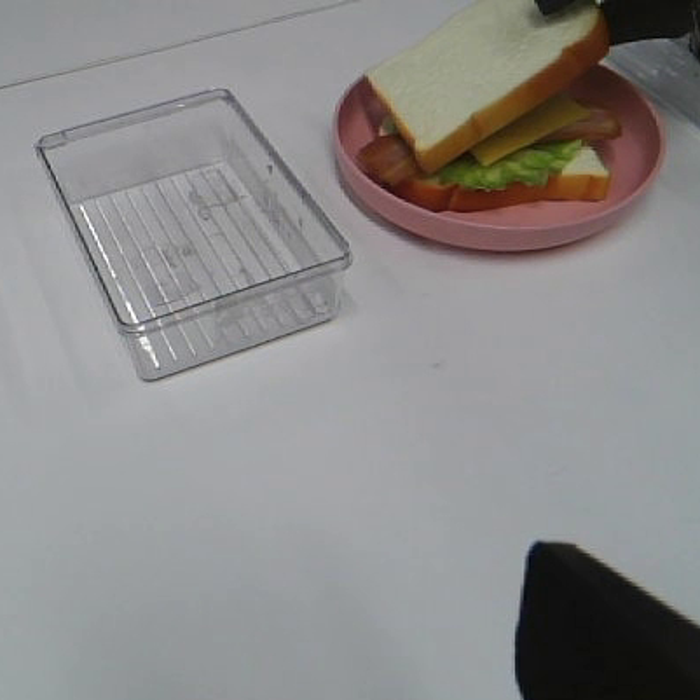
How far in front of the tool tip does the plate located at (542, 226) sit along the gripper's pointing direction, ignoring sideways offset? 39.6cm.
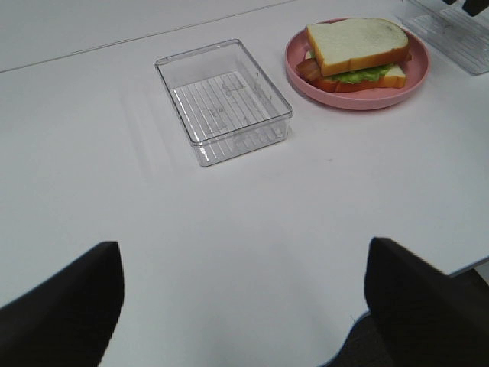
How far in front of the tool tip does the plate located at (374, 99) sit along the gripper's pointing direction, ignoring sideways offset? 39.5cm.
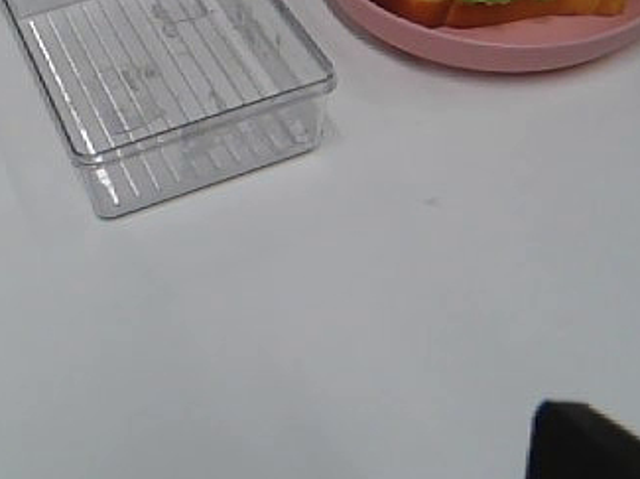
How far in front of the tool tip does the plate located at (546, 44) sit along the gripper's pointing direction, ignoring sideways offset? 39.6cm.
